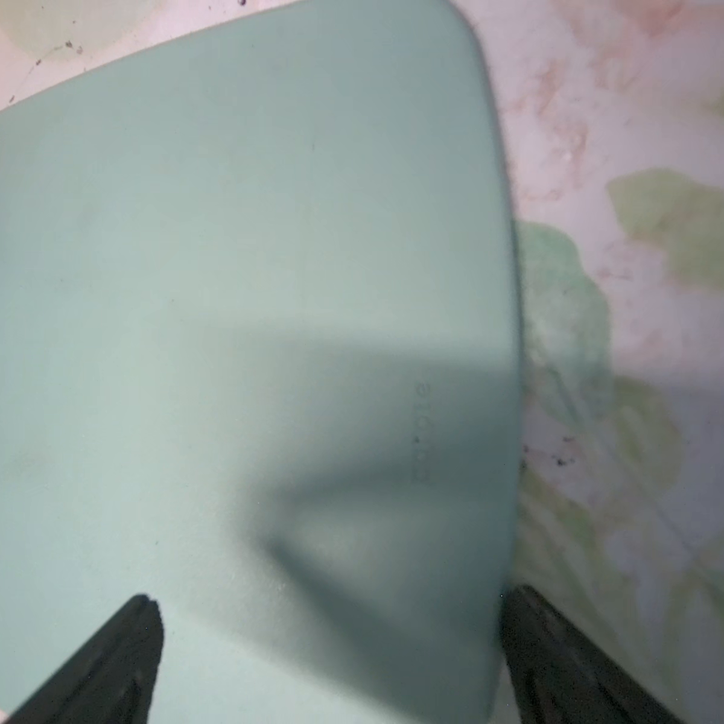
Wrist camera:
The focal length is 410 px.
Aligning the claw with the mint-green plastic cutting board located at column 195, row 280 in the gripper's frame takes 43 millimeters left and 54 millimeters up.
Looking down the gripper's axis, the fingertips are behind the mint-green plastic cutting board by 62 millimeters.
